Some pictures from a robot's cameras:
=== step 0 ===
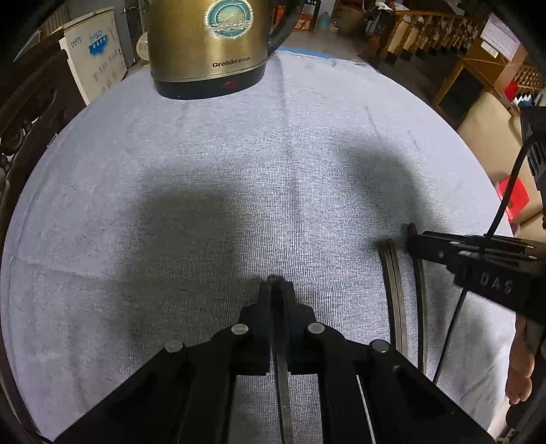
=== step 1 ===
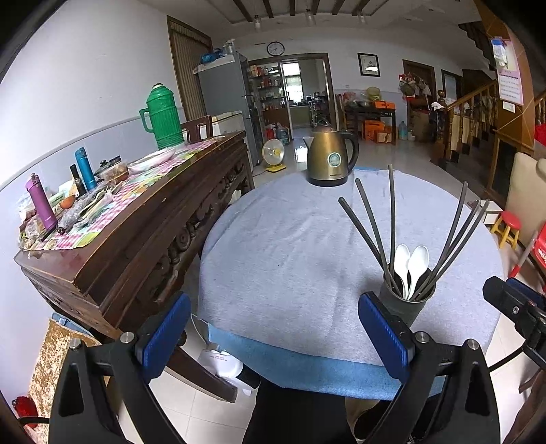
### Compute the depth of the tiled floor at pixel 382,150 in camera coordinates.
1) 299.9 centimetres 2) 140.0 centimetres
1

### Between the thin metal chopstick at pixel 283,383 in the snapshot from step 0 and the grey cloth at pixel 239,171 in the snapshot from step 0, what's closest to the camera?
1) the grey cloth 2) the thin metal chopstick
2

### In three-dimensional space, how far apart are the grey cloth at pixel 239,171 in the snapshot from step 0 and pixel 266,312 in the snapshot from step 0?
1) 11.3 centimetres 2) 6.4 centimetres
1

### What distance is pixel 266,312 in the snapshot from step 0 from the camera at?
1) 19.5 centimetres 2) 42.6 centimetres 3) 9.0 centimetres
3

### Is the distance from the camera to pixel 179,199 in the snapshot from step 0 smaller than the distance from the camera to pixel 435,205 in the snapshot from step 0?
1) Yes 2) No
1

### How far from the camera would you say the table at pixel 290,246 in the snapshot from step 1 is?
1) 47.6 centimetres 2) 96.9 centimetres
1

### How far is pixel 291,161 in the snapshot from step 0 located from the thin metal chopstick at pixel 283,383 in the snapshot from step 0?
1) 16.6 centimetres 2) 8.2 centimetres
1

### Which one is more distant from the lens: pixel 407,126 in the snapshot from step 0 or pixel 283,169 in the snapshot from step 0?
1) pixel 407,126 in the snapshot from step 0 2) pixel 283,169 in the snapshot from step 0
1

